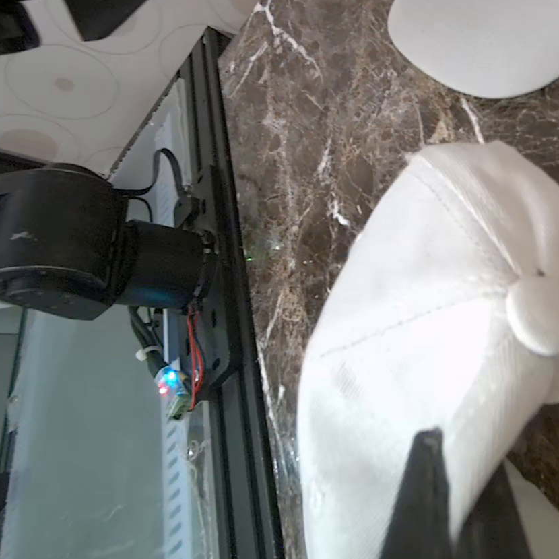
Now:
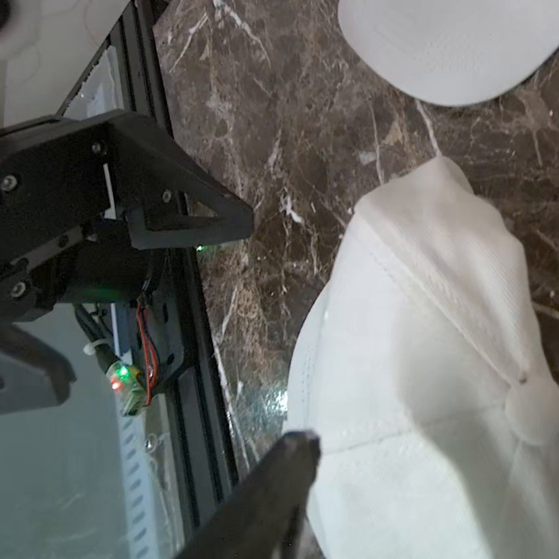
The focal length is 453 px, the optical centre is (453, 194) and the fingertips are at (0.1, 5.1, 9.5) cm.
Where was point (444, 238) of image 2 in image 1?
[494, 164]
